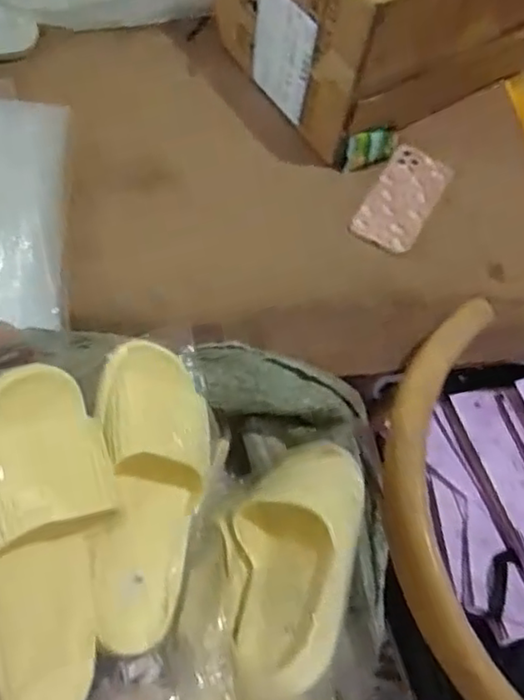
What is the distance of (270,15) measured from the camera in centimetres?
75.5

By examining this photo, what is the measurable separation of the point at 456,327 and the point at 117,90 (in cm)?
55.4

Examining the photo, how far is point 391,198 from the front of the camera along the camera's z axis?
809mm

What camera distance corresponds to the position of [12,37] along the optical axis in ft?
2.688

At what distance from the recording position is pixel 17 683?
399mm

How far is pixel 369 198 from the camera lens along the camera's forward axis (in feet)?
2.635

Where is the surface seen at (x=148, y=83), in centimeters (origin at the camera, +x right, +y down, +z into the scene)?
(-16.6, -37.4, 85.5)

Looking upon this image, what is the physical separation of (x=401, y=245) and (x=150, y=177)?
32.8 centimetres

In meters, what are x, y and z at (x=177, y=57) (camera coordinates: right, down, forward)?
(-0.126, -0.411, 0.860)

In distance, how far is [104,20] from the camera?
2.807ft

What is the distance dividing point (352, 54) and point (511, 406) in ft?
1.519

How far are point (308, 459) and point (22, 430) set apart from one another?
283mm

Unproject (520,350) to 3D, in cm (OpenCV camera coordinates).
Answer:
(29.0, -0.1, 75.7)

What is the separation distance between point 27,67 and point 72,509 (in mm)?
678

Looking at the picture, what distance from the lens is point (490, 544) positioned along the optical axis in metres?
0.761

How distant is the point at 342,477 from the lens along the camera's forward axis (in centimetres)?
59.4

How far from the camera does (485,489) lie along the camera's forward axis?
785 millimetres

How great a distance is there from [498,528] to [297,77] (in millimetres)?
596
